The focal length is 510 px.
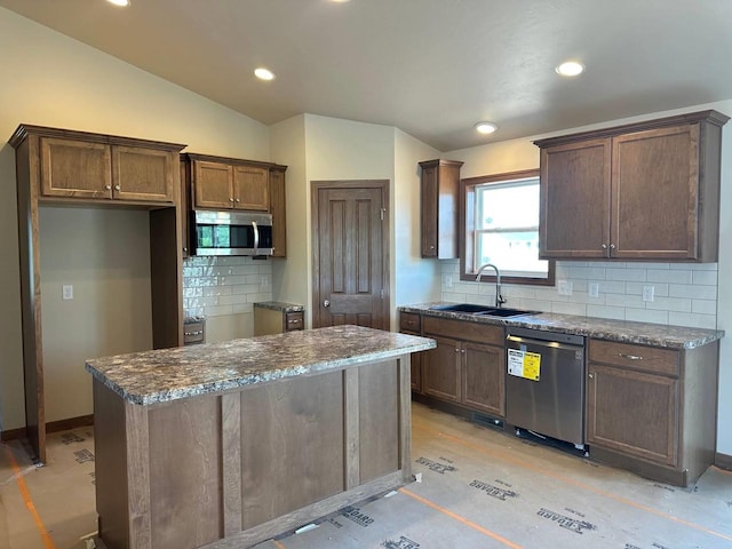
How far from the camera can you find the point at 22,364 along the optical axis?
13.3ft

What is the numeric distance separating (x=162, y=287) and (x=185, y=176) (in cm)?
98

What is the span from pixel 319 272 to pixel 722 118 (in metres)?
3.26

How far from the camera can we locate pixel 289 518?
259 centimetres

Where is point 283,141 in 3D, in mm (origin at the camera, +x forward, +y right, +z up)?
(5004, -815, 1309)

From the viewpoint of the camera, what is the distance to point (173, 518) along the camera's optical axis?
2215 millimetres

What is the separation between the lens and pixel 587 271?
4086 millimetres

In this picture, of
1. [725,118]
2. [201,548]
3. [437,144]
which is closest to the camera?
[201,548]

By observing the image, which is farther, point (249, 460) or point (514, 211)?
point (514, 211)

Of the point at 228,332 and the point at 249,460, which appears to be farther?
the point at 228,332

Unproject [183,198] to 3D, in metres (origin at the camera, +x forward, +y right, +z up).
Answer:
(4.39, -1.57, 0.66)

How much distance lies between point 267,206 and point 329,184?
65 cm

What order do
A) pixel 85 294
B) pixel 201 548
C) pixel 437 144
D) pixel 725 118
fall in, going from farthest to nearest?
pixel 437 144
pixel 85 294
pixel 725 118
pixel 201 548

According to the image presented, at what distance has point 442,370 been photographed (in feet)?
14.7

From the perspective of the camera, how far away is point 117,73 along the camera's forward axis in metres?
4.34

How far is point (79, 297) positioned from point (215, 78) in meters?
2.18

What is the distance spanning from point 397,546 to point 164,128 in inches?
154

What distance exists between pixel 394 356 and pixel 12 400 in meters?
3.19

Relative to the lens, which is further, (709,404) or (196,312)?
(196,312)

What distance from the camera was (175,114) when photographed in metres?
4.65

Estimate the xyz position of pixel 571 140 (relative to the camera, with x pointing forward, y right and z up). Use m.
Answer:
(3.76, 1.52, 0.99)

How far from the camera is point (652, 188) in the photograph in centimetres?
337

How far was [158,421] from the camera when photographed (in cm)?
217
